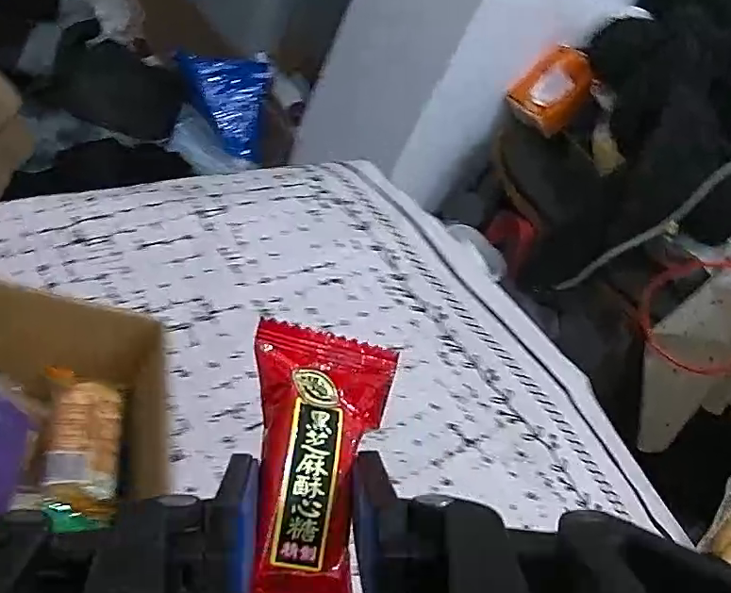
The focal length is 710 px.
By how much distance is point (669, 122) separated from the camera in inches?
34.60

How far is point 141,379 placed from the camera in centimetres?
38.9

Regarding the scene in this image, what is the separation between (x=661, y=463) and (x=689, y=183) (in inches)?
18.93

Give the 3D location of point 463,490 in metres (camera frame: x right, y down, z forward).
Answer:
(0.073, 0.141, 0.497)

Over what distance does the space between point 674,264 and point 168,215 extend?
2.406 feet

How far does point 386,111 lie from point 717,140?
513mm

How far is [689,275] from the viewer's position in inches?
37.35

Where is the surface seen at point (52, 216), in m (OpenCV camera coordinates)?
(-0.249, -0.065, 0.521)

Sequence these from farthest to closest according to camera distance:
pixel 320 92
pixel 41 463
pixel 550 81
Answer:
pixel 320 92, pixel 550 81, pixel 41 463

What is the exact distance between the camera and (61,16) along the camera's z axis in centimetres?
134.9

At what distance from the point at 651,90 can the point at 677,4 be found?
28.0 cm

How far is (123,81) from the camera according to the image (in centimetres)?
137.7

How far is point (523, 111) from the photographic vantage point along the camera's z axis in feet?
3.629

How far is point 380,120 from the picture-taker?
110.5 cm

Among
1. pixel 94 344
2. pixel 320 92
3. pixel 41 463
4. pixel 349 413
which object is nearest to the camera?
pixel 349 413

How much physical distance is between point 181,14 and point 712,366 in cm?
140.8

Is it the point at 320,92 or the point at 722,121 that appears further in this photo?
the point at 320,92

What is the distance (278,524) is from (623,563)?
7.6cm

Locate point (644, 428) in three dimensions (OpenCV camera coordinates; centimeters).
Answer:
(40.7, 18.8, 95.1)

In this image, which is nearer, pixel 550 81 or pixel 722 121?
pixel 722 121

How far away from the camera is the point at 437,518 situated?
102mm

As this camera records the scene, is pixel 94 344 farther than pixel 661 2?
No

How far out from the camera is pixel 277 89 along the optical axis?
4.332ft
